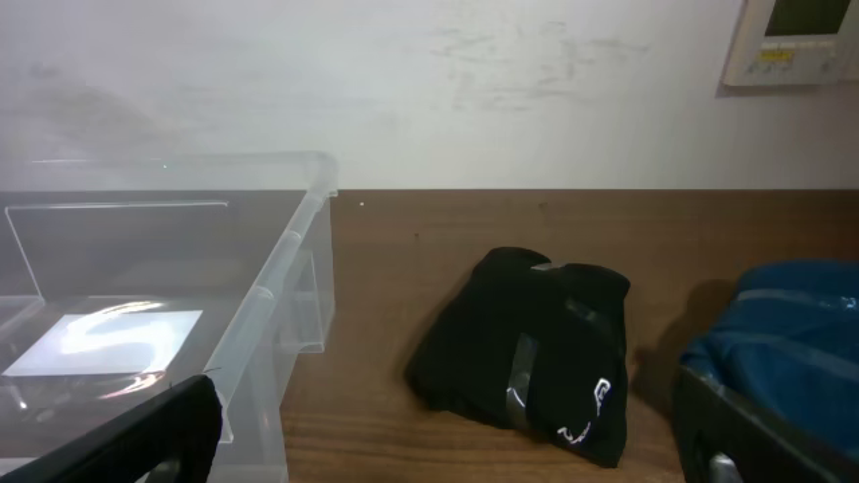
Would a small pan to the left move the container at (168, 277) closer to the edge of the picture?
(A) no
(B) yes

(A)

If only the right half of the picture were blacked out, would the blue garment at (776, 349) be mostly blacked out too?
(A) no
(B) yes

(B)

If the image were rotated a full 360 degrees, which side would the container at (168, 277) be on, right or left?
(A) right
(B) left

(B)

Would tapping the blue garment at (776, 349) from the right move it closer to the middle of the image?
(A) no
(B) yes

(B)

